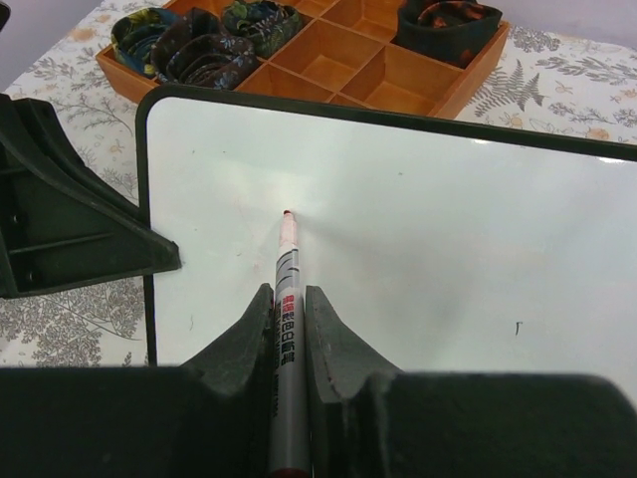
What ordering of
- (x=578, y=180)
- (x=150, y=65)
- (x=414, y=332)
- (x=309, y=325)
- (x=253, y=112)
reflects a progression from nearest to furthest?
(x=309, y=325) < (x=578, y=180) < (x=253, y=112) < (x=414, y=332) < (x=150, y=65)

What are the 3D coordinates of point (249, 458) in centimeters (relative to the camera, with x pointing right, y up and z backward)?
(-1.1, -3.3, -6.4)

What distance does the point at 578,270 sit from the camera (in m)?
0.17

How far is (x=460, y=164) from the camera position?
0.17 m

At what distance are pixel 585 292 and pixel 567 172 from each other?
50 mm

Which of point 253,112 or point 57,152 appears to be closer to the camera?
point 253,112

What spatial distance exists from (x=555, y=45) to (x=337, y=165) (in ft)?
1.42

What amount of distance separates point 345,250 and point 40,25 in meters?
0.61

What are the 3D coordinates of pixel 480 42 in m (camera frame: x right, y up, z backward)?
(0.151, 0.184, -0.411)

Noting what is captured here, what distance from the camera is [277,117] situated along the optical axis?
0.18 metres

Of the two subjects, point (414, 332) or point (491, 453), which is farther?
point (414, 332)

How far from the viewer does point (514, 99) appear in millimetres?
446

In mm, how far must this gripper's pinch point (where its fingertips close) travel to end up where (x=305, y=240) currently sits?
56

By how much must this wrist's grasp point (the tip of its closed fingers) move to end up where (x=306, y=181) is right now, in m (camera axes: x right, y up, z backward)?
(0.003, 0.045, -0.040)

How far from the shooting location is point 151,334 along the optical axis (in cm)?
25.9

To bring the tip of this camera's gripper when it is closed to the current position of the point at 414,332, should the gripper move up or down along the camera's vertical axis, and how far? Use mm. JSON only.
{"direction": "down", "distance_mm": 24}

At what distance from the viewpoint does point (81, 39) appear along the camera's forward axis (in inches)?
21.54

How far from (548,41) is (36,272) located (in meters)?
0.54

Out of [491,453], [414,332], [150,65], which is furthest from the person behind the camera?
[150,65]

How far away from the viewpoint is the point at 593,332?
0.589 feet

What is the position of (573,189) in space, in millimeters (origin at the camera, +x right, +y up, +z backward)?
(92, 18, -160)

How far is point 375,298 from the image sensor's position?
0.20 metres

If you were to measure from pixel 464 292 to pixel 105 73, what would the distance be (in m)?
0.46

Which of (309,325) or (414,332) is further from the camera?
(414,332)

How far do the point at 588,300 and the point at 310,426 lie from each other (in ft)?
0.46

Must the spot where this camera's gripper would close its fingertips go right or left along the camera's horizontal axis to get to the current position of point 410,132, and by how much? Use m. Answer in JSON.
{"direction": "right", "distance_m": 0.044}

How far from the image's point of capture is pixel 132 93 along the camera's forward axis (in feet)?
1.50
